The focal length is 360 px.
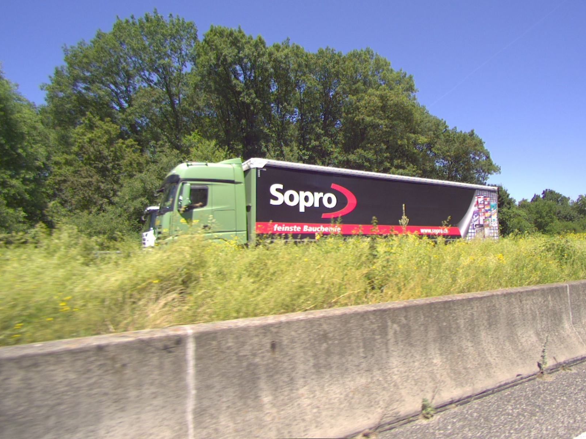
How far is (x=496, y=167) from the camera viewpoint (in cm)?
6220

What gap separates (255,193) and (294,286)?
9781 mm

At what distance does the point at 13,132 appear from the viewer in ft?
80.3

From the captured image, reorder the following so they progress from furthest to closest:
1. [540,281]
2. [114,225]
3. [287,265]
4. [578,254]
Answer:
[114,225] > [578,254] > [540,281] > [287,265]

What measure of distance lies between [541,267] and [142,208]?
27257mm

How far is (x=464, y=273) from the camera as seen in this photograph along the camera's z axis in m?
3.77

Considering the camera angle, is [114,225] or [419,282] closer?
[419,282]

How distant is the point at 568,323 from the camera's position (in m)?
4.13

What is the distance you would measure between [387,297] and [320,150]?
172 feet

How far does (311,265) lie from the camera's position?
10.7 ft

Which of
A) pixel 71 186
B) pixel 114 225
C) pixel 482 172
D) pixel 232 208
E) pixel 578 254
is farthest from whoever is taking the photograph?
pixel 482 172

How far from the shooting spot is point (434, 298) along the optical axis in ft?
10.5

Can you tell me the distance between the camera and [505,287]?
3.71 meters

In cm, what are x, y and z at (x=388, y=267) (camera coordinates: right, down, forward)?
(102, 50, 378)

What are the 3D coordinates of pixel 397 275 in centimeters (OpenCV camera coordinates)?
(115, 59, 387)

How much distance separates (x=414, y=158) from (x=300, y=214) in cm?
4722

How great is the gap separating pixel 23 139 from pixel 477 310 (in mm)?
30594

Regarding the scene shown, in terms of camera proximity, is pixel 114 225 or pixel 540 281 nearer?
pixel 540 281

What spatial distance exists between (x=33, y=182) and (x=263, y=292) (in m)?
32.7

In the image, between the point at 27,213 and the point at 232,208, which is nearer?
the point at 232,208

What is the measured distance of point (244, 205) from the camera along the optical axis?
12.3m

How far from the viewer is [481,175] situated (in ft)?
197

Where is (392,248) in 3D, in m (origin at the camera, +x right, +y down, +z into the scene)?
(1.19, 0.34, 4.25)
